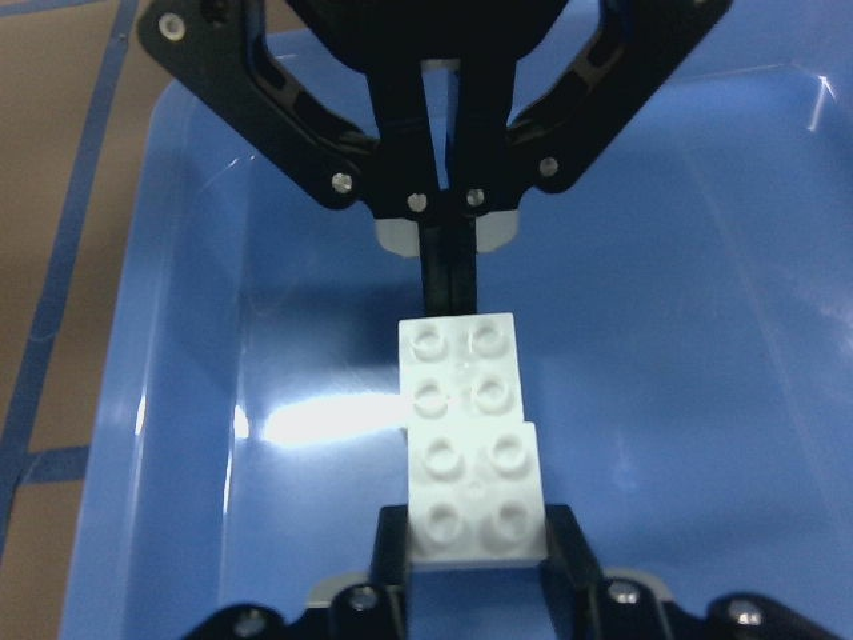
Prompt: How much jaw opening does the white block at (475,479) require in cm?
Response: 3.1

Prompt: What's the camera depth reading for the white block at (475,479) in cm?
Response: 14.6

